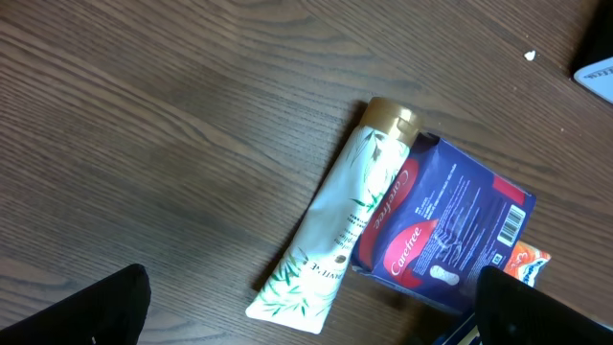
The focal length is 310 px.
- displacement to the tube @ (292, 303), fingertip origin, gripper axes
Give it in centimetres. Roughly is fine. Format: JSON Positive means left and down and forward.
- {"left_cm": 1, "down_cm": 14, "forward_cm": 11}
